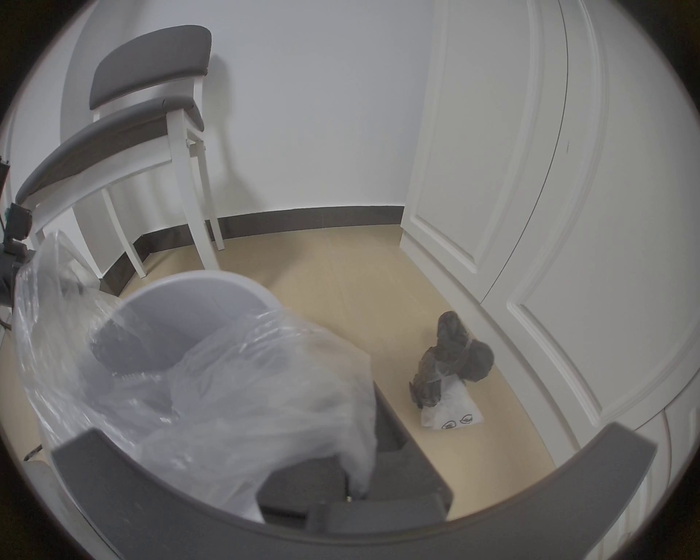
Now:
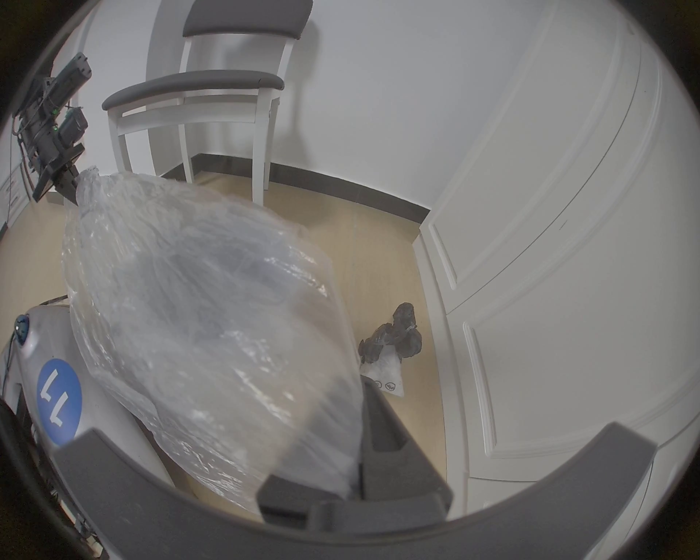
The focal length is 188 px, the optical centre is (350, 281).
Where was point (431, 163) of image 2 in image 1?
[384, 158]
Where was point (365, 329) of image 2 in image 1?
[404, 366]
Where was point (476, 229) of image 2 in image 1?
[470, 198]
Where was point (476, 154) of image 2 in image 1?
[431, 125]
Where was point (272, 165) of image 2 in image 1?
[221, 220]
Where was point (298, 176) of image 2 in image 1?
[252, 222]
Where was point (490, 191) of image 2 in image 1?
[467, 152]
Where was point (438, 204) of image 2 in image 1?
[411, 195]
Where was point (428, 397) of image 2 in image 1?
[502, 401]
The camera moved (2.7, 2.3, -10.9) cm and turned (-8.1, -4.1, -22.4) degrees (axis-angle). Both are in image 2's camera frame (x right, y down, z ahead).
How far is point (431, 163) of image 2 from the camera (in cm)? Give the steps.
Same point in image 1: (384, 158)
Lens distortion: too large to triangulate
Depth by eye ~ 69.6 cm
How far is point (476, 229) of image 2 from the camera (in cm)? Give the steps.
Same point in image 1: (470, 198)
Lens distortion: too large to triangulate
Depth by eye ~ 42.3 cm
